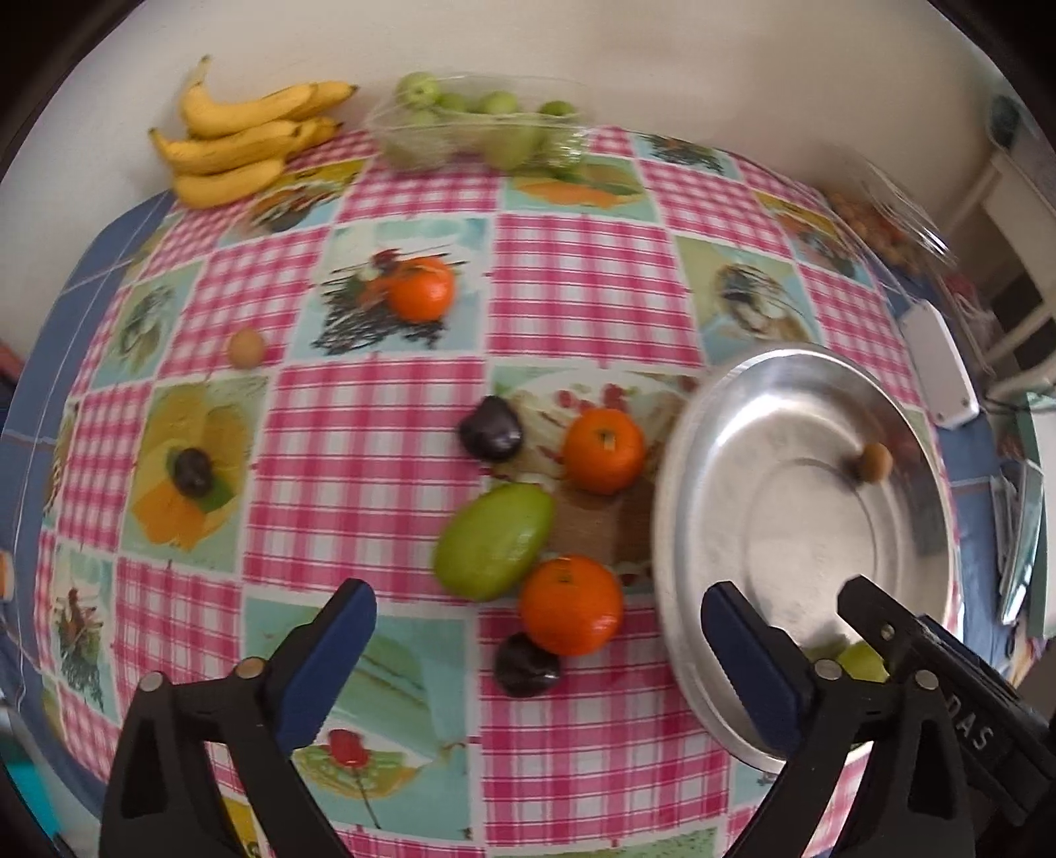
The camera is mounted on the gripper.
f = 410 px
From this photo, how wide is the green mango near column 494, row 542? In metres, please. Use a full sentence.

The real-world width of the green mango near column 494, row 542 is close to 0.036 m.

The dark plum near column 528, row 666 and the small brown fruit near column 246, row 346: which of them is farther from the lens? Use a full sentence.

Measured from the camera, the farther of the dark plum near column 528, row 666 and the small brown fruit near column 246, row 346 is the small brown fruit.

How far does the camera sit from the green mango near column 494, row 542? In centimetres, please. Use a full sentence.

Measured from the camera, the green mango near column 494, row 542 is 14.6 cm away.

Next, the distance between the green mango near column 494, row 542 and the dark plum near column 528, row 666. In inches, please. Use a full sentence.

The distance of the green mango near column 494, row 542 from the dark plum near column 528, row 666 is about 2.0 in.

